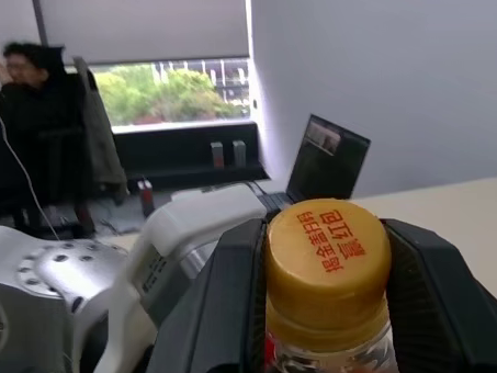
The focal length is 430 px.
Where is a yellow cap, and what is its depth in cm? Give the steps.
Location: (329, 253)
Edge pixels: (328, 200), (328, 351)
Size in the image = 351 - 200 = 151 px
Real size ≈ 3.3 cm
Depth = focal length · real size / size in the image = 430 · 3.3 / 151 = 9.4 cm
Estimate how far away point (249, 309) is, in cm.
6.7
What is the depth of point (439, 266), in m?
0.076
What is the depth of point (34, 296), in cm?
20.3
